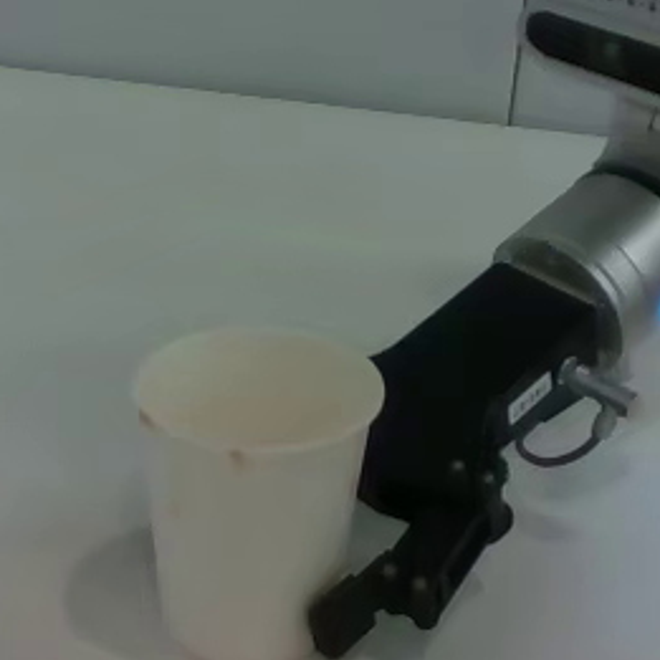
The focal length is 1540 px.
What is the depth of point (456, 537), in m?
0.436
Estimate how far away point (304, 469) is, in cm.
40.5
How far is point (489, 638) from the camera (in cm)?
46.3
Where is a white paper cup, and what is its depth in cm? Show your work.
Location: (256, 415)
Opposite edges: (195, 653), (273, 333)
Span in the image = √((273 − 195)² + (653 − 333)²) = 329 px
Actual span ≈ 9.5 cm
Depth = focal length × actual span ÷ span in the image = 1540 × 9.5 ÷ 329 = 44.5 cm
